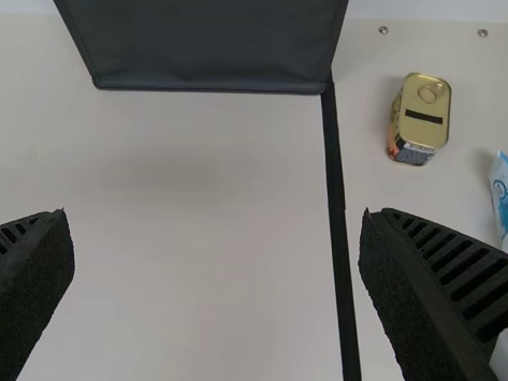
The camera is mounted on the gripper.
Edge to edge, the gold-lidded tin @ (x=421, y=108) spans 6.1 cm.
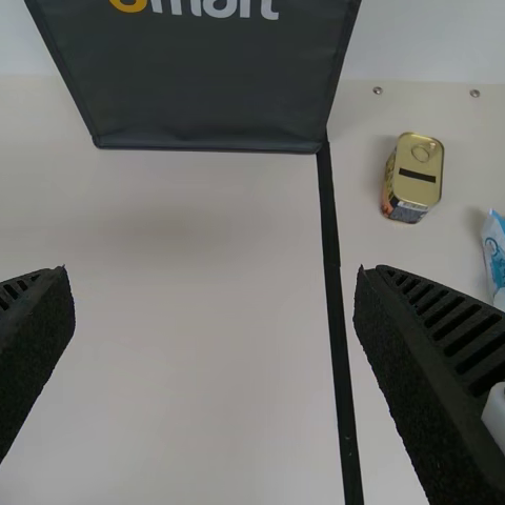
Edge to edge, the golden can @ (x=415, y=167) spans 6.1 cm.
